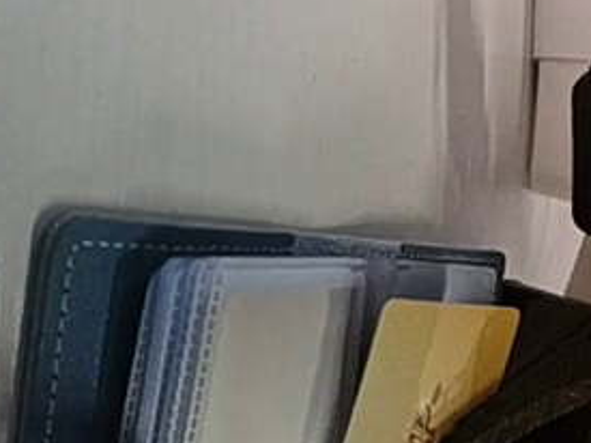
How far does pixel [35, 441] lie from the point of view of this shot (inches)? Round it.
roughly 4 in
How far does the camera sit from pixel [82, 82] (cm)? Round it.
roughly 10 cm
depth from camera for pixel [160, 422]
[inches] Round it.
roughly 4 in
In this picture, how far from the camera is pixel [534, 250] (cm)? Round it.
roughly 35 cm
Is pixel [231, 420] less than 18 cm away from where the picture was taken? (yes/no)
yes
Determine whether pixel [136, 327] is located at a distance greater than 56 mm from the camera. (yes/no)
yes
